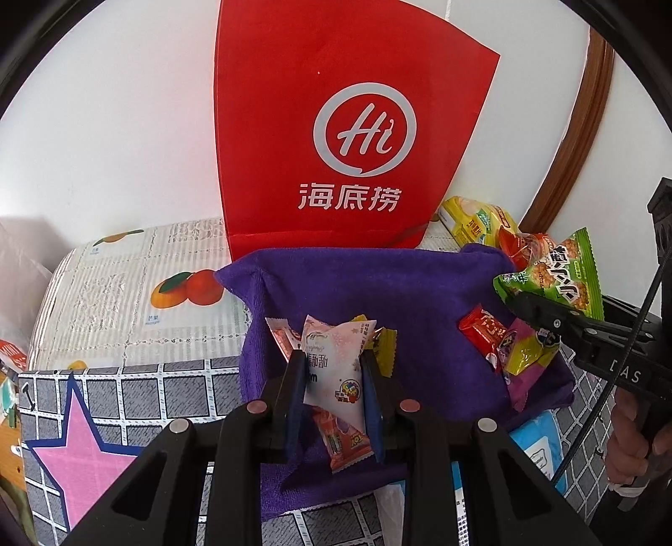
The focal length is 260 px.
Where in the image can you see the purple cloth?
(378, 290)

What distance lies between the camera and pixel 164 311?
21.5 centimetres

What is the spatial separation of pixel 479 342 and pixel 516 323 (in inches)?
1.81

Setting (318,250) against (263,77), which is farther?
(318,250)

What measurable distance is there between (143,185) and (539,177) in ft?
2.550

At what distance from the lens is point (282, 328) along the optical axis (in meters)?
0.182

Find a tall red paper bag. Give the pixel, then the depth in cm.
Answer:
(336, 126), 16.2 cm

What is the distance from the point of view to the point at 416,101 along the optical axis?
0.152 m

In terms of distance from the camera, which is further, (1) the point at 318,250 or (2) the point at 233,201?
(1) the point at 318,250

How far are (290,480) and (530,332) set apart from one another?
232 mm

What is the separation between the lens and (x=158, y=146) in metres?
0.215

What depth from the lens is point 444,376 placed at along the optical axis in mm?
216

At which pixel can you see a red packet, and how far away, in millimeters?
[483, 332], 233 millimeters

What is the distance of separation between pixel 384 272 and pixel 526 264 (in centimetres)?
22.9

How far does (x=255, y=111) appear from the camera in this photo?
13.9 centimetres

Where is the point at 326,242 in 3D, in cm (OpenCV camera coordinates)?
(-0.5, -4.9, 25.8)

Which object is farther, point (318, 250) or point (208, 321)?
point (318, 250)

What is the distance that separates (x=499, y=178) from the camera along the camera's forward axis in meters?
0.407

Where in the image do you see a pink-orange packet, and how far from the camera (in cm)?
[342,441], 15.5 cm

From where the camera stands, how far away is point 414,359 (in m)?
0.224

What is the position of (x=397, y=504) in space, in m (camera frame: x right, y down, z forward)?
(0.038, 0.124, 0.109)
